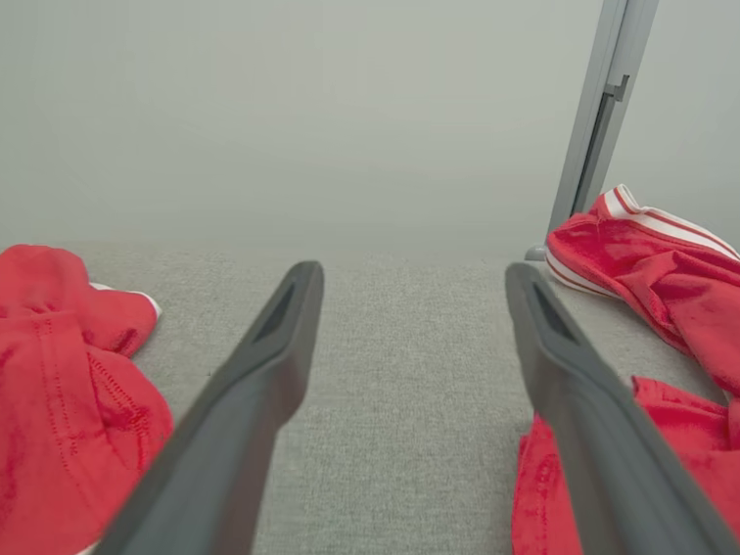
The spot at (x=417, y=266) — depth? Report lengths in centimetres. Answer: That's 40.5 centimetres.
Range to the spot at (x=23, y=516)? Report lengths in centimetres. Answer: I'd estimate 20.3 centimetres.
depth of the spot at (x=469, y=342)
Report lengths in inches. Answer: The depth is 12.1 inches.
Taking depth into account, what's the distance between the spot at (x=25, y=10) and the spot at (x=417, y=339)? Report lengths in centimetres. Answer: Approximately 65.4 centimetres.
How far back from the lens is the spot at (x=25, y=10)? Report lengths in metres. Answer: About 0.605 metres.
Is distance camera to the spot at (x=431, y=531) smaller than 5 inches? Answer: nope
